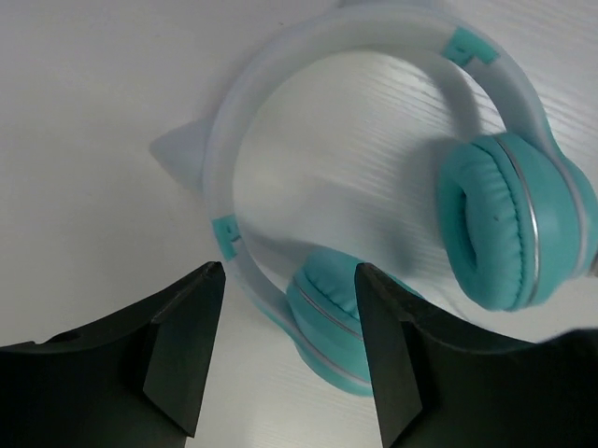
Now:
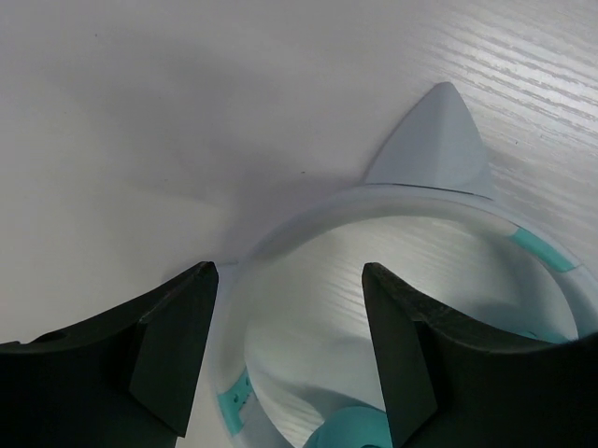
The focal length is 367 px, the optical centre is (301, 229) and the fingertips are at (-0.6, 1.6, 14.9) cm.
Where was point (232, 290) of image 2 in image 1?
[215, 143]
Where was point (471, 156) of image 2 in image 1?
out of view
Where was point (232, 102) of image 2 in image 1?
out of view
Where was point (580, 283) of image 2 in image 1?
[504, 64]
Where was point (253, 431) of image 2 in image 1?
[243, 263]
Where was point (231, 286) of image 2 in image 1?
[212, 140]
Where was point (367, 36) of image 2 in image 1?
out of view
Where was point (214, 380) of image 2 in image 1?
[209, 208]
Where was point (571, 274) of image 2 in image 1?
[496, 60]
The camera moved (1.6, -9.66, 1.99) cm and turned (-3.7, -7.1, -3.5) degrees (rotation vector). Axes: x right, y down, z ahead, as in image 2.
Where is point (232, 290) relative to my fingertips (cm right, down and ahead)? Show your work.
Same point in image 1: (215, 143)
Lens distortion: small
With the camera's turn undone = (215, 143) rotated by (3.7, 7.1, 3.5) degrees = (267, 116)
Parallax in y = 116 - 290 = -174 px
Pixels from centre = 116 - 229 = -113 px
Depth = (focal length * move down - pixels from centre * move ahead) / parallax = (367 * (-9.66) - (-113) * 1.99) / (-174) = (-3545.22 - (-224.87)) / (-174) = -3320.35 / (-174) = 19.1 cm
Right of the camera = (x - centre x) * depth / focal length = (232 - 301) * 19.1 / 367 = -3.6 cm
Down from the camera = (y - centre y) * depth / focal length = (290 - 229) * 19.1 / 367 = 3.2 cm
From the fingertips = (right, down, depth) - fingertips = (-3.6, 3.2, 19.1) - (-0.6, 1.6, 14.9) = (-3.0, 1.6, 4.2) cm
Between the fingers? no
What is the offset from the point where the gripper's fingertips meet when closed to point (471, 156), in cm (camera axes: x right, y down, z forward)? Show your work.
Same point in image 1: out of view, so can't triangulate
Estimated depth: about 15.4 cm
Right of the camera = (x - centre x) * depth / focal length = (471 - 301) * 15.4 / 367 = 7.1 cm
Down from the camera = (y - centre y) * depth / focal length = (156 - 229) * 15.4 / 367 = -3.1 cm
From the fingertips = (right, down, depth) - fingertips = (7.1, -3.1, 15.4) - (-0.6, 1.6, 14.9) = (7.7, -4.7, 0.5) cm
Between the fingers? no
